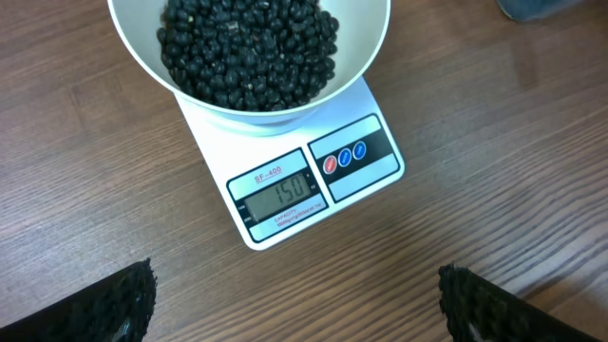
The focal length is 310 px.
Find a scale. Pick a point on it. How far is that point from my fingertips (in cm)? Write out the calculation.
Where the fingertips would meet: at (302, 280), depth ~ 9.5 cm
Scale: at (298, 174), depth ~ 25.6 cm
Forward = object depth - fingertip depth = 25.6 - 9.5 = 16.1 cm
Right of the fingertips ~ -0.4 cm
Down from the fingertips ~ -3.2 cm
Distance = sqrt(forward**2 + right**2 + down**2) = sqrt(16.1**2 + (-0.4)**2 + (-3.2)**2) = 16.4 cm
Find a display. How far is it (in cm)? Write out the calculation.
Pixel: (290, 190)
Edge pixels: (250, 211), (306, 182)
Size in the image = sqrt((306 - 250)**2 + (211 - 182)**2) = 63 px
True size ~ 5.2 cm
Distance = focal length * true size / size in the image = 310 * 5.2 / 63 = 25.6 cm
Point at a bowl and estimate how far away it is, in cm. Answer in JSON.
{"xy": [362, 14], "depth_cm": 22.5}
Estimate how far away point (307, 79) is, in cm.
23.4
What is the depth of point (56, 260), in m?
0.24
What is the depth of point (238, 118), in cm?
18.6
